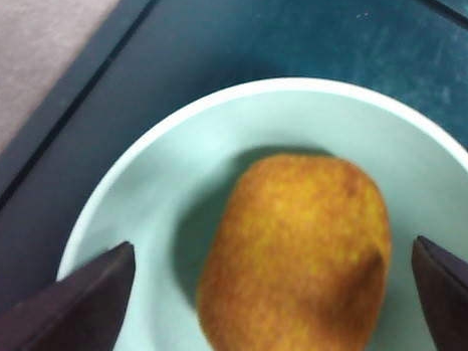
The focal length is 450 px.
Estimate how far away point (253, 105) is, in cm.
13.4
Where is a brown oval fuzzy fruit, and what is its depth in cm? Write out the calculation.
Pixel: (295, 266)
Edge pixels: (212, 244), (384, 296)
Apparent span = √((384 - 212)² + (296 - 244)²) = 180 px
Actual span ≈ 5.4 cm
Depth = focal length × actual span / apparent span = 450 × 5.4 / 180 = 13.5 cm
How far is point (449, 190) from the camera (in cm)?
13.4
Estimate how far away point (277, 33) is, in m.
0.19
